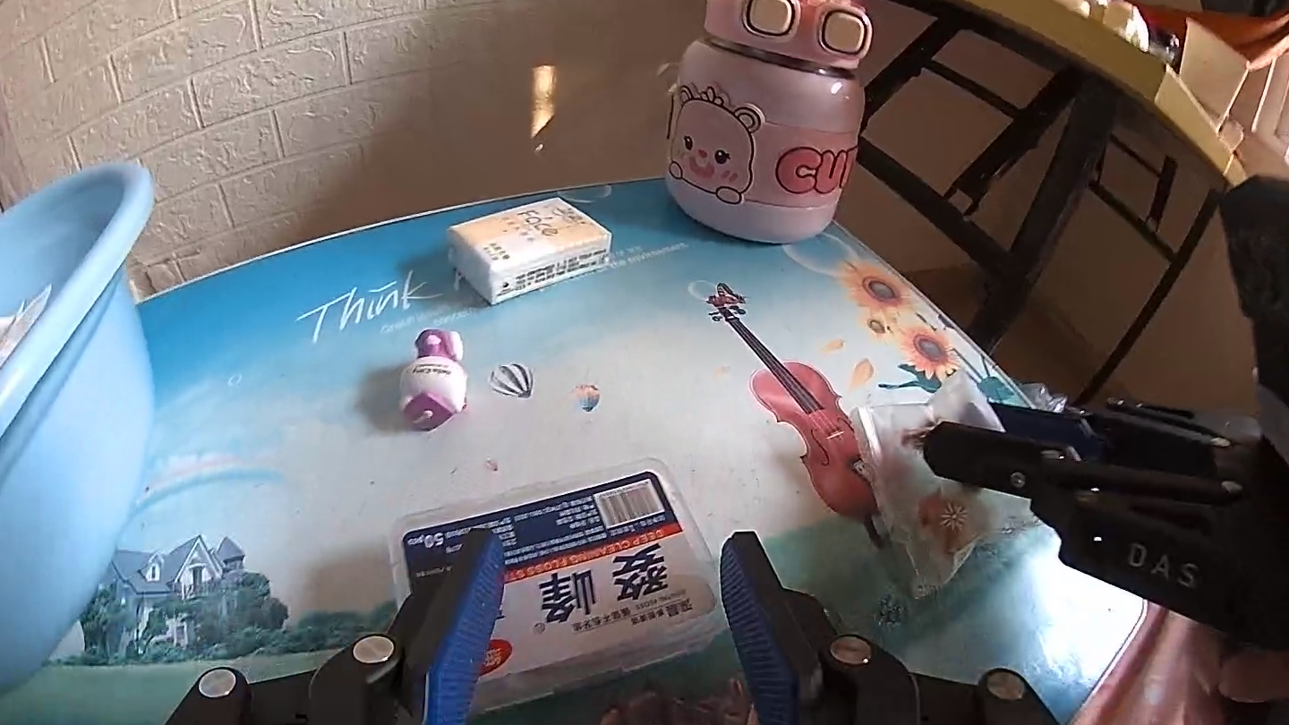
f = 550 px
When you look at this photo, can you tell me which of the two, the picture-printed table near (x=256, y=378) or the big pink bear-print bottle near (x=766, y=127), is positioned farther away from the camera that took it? The big pink bear-print bottle
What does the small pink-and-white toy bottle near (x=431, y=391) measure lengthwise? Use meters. Approximately 0.036 meters
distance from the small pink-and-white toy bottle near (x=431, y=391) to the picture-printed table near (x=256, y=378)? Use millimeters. Approximately 89 millimeters
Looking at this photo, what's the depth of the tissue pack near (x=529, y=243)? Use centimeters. Approximately 22.8 centimeters
